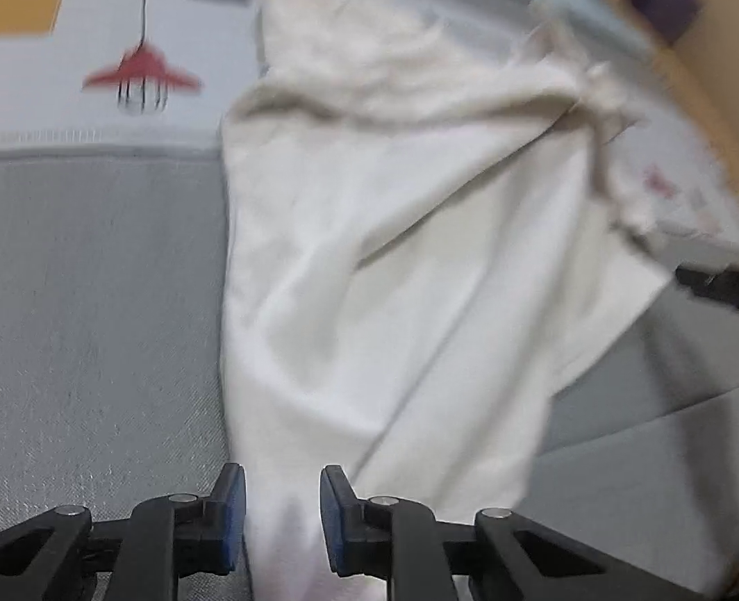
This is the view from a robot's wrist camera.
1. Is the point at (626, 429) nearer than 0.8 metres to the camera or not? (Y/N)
Y
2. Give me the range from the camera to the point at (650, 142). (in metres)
0.668
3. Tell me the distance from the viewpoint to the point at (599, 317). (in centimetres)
38.3
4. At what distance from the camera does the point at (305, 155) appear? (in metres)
0.315
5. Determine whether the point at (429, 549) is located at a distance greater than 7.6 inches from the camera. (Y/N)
N
